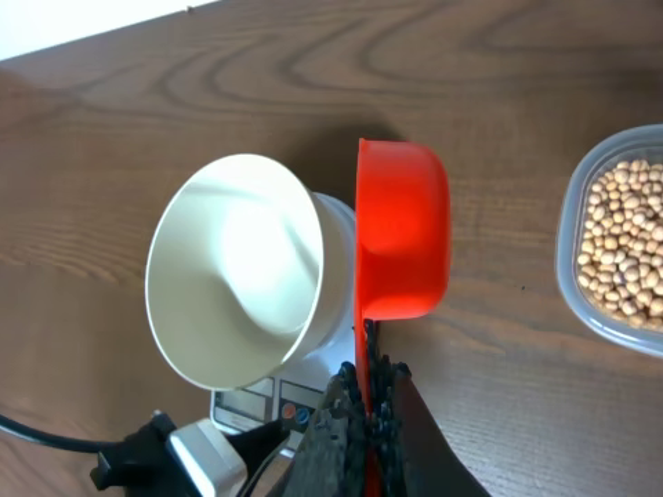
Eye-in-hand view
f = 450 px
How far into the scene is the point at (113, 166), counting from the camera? 590 mm.
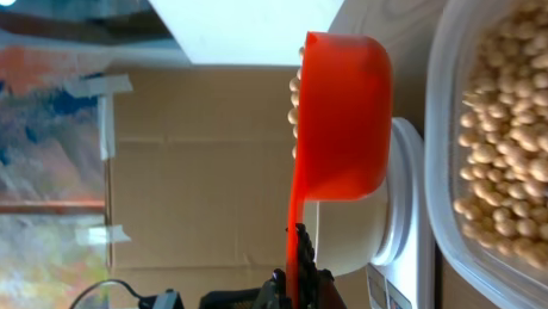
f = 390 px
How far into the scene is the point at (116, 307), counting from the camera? 1189 mm.
